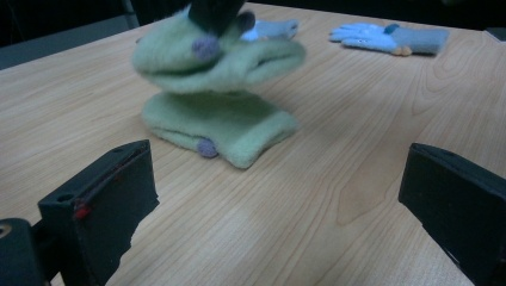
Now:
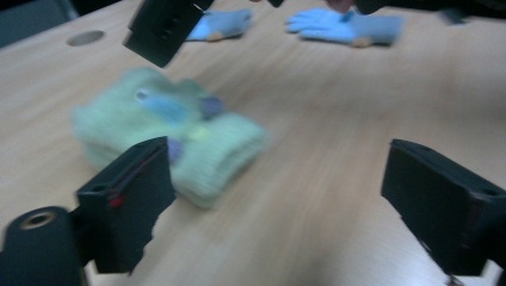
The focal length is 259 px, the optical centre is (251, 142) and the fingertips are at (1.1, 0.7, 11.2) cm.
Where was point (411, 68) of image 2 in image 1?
[454, 76]
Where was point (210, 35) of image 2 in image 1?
[259, 39]
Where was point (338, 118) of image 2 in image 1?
[374, 111]
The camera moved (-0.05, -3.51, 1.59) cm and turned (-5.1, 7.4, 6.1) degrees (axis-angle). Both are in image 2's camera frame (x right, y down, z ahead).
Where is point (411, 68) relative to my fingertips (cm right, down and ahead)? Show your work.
Same point in image 1: (454, 76)
Lens distortion: small
Corrected for the turn = (454, 76) rotated by (5.1, -7.4, -6.1) degrees = (401, 39)
Shift in y = 39 - 68 = -29 px
Pixels from centre = 39 - 142 = -103 px
Depth = (focal length × move down - pixels from centre × move ahead) / shift = (259 × (-3.51) - (-103) × 1.59) / (-29) = (-909.09 - (-163.77)) / (-29) = -745.32 / (-29) = 25.7 cm
Right of the camera = (x - centre x) × depth / focal length = (411 - 251) × 25.7 / 259 = 15.9 cm
Down from the camera = (y - centre y) × depth / focal length = (68 - 142) × 25.7 / 259 = -7.3 cm
Offset = (right, down, depth) - fingertips = (15.9, -7.3, 25.7) - (1.1, 0.7, 11.2) = (14.8, -8.0, 14.5) cm
Between the fingers? no
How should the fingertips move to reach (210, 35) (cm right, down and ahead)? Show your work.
Same point in image 1: (259, 39)
Lens distortion: small
Corrected for the turn = (259, 39) rotated by (5.1, -7.4, -6.1) degrees = (212, 12)
Shift in y = 12 - 35 = -23 px
Pixels from centre = 12 - 142 = -130 px
Depth = (focal length × move down - pixels from centre × move ahead) / shift = (259 × (-3.51) - (-130) × 1.59) / (-23) = (-909.09 - (-206.7)) / (-23) = -702.39 / (-23) = 30.5 cm
Right of the camera = (x - centre x) × depth / focal length = (210 - 251) × 30.5 / 259 = -4.8 cm
Down from the camera = (y - centre y) × depth / focal length = (35 - 142) × 30.5 / 259 = -12.6 cm
Offset = (right, down, depth) - fingertips = (-4.8, -12.6, 30.5) - (1.1, 0.7, 11.2) = (-5.9, -13.3, 19.3) cm
Between the fingers? no
